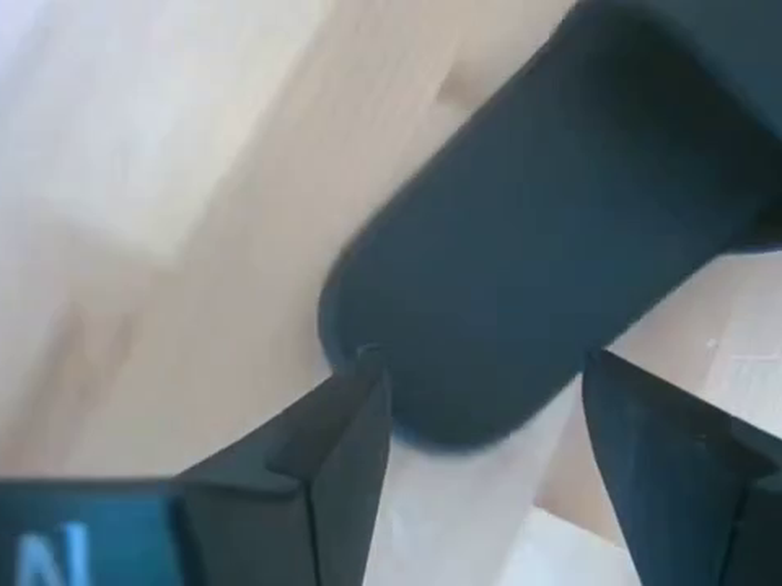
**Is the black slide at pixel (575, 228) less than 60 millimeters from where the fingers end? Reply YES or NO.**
NO.

